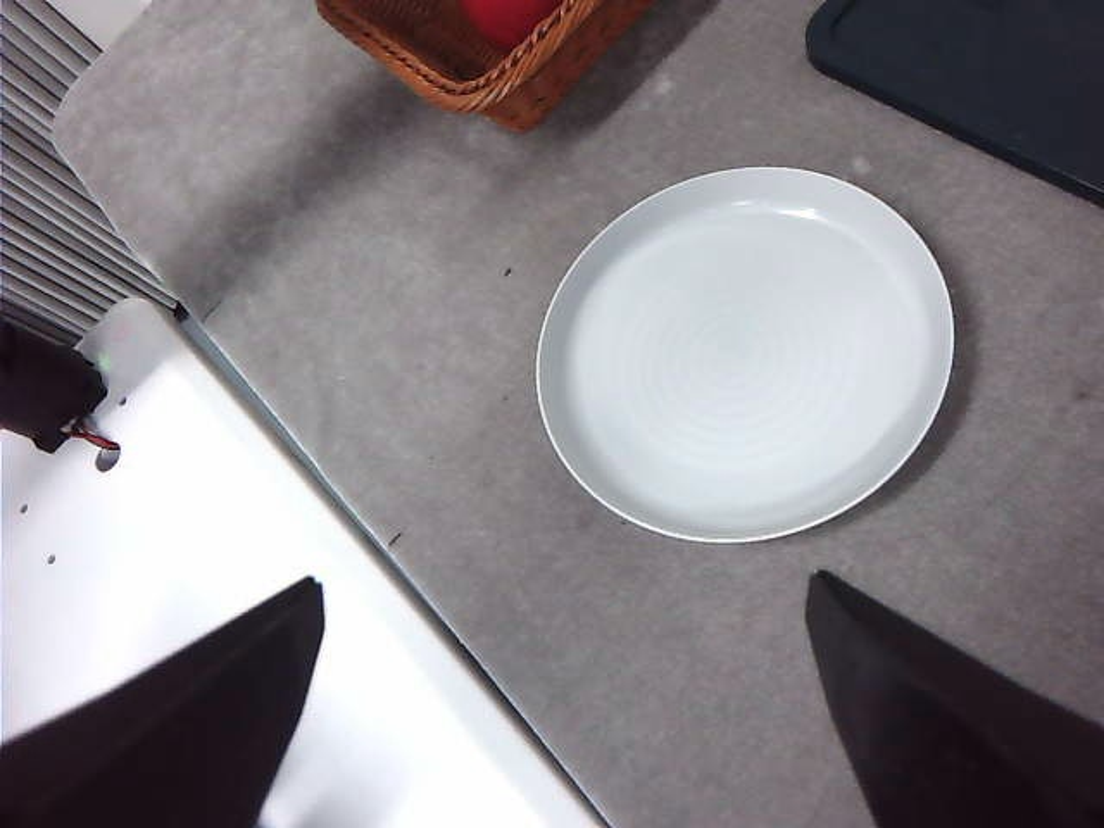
What distance is the grey plate located at (746, 354) from the camera at? Give it in inches. Roughly is fine. Leave out the unit.
14
Is the grey plate located at (746, 354)'s width under 17 inches? (Y/N)
Y.
